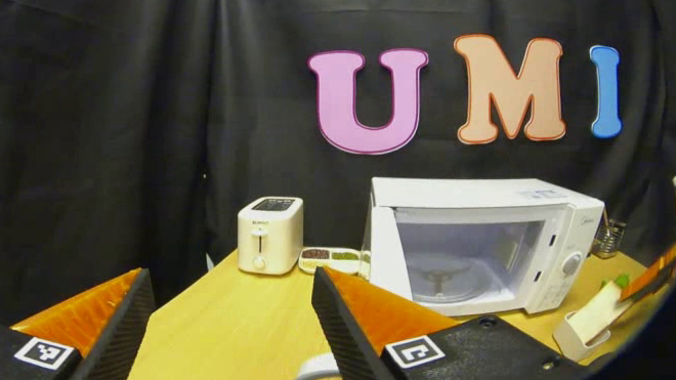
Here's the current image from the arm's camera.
(1) Is it the point at [53, 125] or the point at [335, 41] that's closer to the camera? Answer in a sentence.
Solution: Weighing the point at [53, 125] against the point at [335, 41] for camera distance, the nearer is the point at [53, 125].
(2) Out of the point at [158, 243] and the point at [296, 88], which one is the farther away? Answer in a sentence.
Solution: Of the pair the point at [158, 243] and the point at [296, 88], the one farther out is the point at [296, 88].
(3) In this picture, how far from the camera is the point at [428, 91]? Answer in a sentence.
Solution: From the viewpoint of this photo, the point at [428, 91] is 29.9 inches away.
(4) Find the distance between the point at [174, 108] and the point at [158, 243]. Answer in a sentence.
Solution: Between the point at [174, 108] and the point at [158, 243], the distance is 15.1 inches.
(5) Quick one: depth of the point at [476, 157]? Answer in a sentence.
Solution: The picture puts the point at [476, 157] at a depth of 30.8 inches.
(6) Tell me the distance between the camera and the point at [174, 108]. Answer in a sentence.
Solution: Measured from the camera, the point at [174, 108] is 27.2 inches away.
(7) Report the point-to-point distance between the point at [53, 125] and the point at [476, 157]. Answer in a sentence.
Solution: The actual distance between the point at [53, 125] and the point at [476, 157] is close to 35.7 inches.
